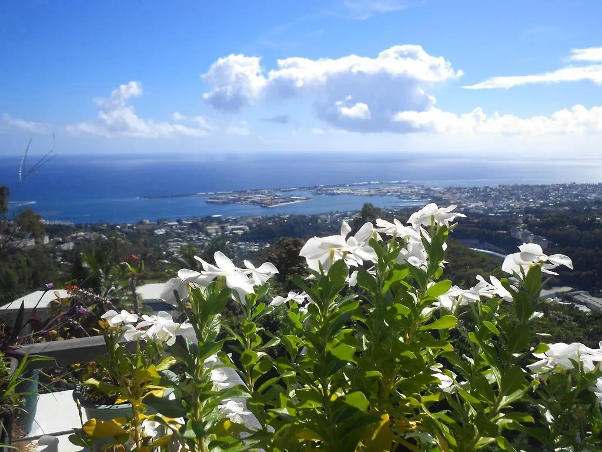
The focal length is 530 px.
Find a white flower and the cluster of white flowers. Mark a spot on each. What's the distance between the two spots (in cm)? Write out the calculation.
White flower: at (340, 248), depth ≈ 33.6 cm
Cluster of white flowers: at (361, 238), depth ≈ 37.4 cm
Gap in the image plane ≈ 1.9 cm
Depth gap = 37.4 - 33.6 = 3.8 cm
Straight-line distance = √(gap in the image plane² + depth gap²) = √(1.9² + 3.8²) = 4.2 cm
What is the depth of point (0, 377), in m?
0.552
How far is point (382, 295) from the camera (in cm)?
35.7
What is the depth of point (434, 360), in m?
0.416
